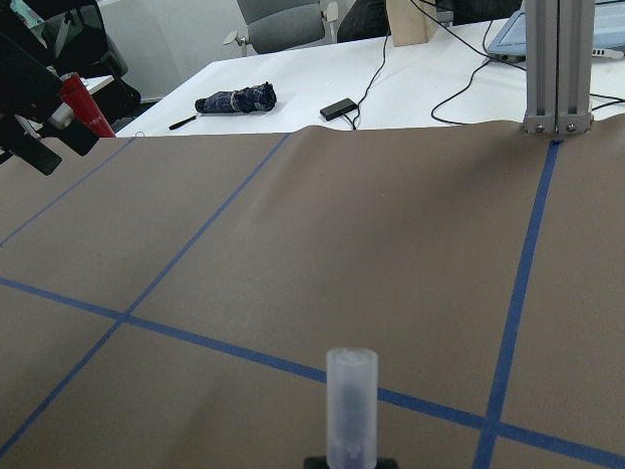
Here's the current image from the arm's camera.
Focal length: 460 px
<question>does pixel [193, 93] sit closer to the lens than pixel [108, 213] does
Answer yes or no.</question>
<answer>no</answer>
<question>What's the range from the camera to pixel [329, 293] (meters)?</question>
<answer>0.462</answer>
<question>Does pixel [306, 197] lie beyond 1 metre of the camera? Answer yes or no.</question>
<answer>no</answer>
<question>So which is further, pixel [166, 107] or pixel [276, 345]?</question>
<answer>pixel [166, 107]</answer>
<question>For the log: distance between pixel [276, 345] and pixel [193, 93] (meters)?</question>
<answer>1.198</answer>
